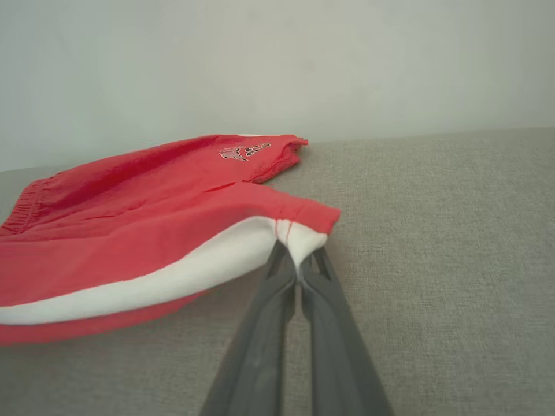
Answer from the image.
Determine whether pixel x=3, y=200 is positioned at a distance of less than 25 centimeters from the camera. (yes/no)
No.
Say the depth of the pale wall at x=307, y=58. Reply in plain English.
The pale wall at x=307, y=58 sits about 42.3 centimeters away.
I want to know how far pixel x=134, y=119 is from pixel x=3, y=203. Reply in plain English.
About 25.2 centimeters, straight-line.
